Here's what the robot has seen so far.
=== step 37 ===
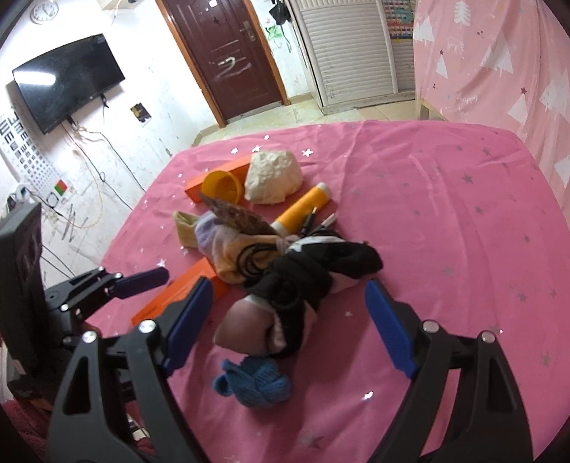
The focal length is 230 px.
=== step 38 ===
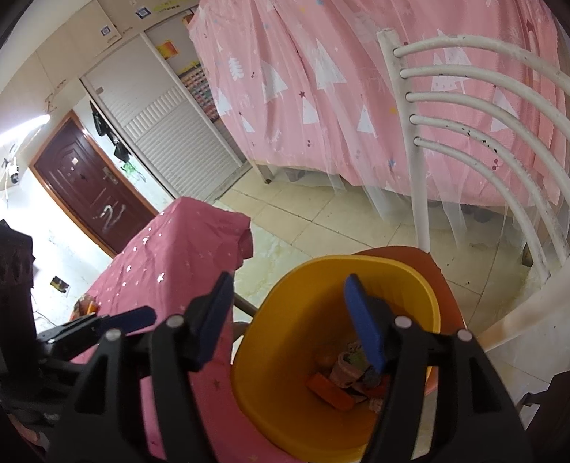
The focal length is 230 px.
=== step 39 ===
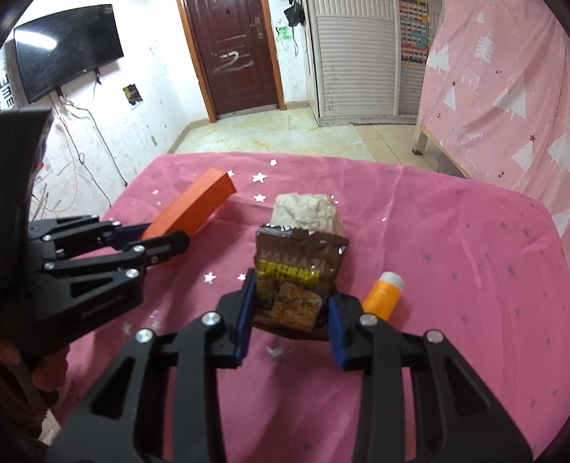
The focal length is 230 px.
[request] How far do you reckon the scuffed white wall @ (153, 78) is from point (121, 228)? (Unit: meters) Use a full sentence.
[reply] As the crow flies, the scuffed white wall @ (153, 78) to point (121, 228) is 2.30 m.
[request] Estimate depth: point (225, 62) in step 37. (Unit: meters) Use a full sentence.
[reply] Point (225, 62) in step 37 lies at roughly 1.90 m from the camera.
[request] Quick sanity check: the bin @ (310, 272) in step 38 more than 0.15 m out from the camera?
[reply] yes
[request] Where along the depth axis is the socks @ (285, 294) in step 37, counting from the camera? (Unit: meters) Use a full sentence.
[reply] The camera's distance to the socks @ (285, 294) in step 37 comes out to 0.11 m.
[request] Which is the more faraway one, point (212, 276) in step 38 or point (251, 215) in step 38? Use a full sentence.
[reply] Comparing point (251, 215) in step 38 and point (212, 276) in step 38, the more distant object is point (251, 215) in step 38.
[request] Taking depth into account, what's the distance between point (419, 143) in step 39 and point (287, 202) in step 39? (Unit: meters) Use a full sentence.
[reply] The Euclidean distance from point (419, 143) in step 39 to point (287, 202) in step 39 measures 1.69 m.
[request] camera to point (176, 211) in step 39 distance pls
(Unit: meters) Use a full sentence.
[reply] The camera is separated from point (176, 211) in step 39 by 0.16 m.
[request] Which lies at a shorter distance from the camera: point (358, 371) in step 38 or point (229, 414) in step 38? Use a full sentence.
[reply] For point (358, 371) in step 38 versus point (229, 414) in step 38, closer to the camera is point (229, 414) in step 38.
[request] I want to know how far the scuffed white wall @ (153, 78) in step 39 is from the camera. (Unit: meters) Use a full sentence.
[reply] The scuffed white wall @ (153, 78) in step 39 has a depth from the camera of 1.51 m.
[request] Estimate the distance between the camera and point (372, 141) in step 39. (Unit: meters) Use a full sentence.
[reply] The distance between the lens and point (372, 141) in step 39 is 1.60 m.
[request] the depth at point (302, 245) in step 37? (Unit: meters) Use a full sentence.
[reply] The camera's distance to point (302, 245) in step 37 comes out to 0.13 m.
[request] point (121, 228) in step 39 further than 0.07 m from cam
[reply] yes
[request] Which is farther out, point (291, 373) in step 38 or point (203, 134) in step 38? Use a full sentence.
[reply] Measured from the camera, the farther of point (291, 373) in step 38 and point (203, 134) in step 38 is point (203, 134) in step 38.
